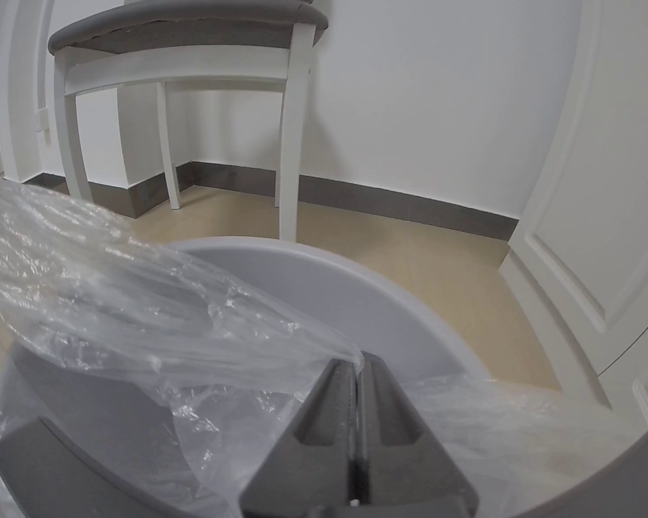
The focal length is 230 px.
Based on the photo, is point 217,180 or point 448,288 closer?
point 448,288

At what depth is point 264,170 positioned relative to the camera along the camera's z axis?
2.371ft

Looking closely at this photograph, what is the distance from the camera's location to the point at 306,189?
0.738 m

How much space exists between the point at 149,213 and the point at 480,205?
1066 millimetres

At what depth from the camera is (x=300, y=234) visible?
60.6cm

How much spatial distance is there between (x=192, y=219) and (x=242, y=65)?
1.660 feet

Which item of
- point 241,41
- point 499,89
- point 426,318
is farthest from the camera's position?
point 499,89

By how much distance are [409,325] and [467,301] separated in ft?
1.458

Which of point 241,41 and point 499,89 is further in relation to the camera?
point 499,89

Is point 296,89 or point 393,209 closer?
point 296,89

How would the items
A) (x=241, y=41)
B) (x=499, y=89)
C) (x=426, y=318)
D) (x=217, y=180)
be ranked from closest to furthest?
(x=426, y=318), (x=241, y=41), (x=499, y=89), (x=217, y=180)

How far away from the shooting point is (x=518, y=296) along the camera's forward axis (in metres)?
0.448

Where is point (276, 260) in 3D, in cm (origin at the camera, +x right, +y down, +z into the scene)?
(-2.8, 0.1, 13.6)

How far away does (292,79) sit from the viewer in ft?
0.741

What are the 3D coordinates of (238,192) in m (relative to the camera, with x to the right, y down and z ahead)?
(-0.310, -0.232, 0.783)

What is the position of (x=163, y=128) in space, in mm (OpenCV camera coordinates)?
(-442, -333, 497)

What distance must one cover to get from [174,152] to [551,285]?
3.602 feet

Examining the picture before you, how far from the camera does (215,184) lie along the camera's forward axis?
0.783 meters

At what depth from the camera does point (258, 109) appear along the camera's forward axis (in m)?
0.617

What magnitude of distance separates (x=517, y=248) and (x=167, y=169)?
96.9 cm

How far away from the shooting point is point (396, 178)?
2.181 feet

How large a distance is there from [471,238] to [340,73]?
669mm

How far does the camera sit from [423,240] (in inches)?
25.38
